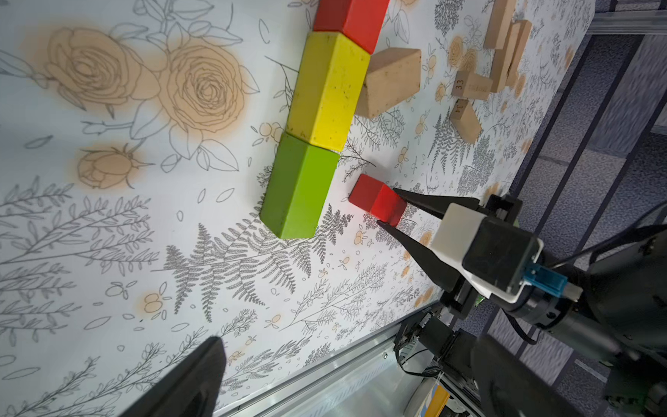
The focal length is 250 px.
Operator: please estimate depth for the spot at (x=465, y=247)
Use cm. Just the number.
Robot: 15.5
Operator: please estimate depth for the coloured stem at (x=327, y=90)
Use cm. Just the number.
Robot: 14.7
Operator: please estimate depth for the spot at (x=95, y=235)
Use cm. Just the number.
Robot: 13.1
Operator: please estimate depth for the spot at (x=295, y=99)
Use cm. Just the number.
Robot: 16.4
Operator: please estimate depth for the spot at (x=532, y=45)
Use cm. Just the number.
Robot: 39.0
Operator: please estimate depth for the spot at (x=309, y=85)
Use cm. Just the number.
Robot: 15.4
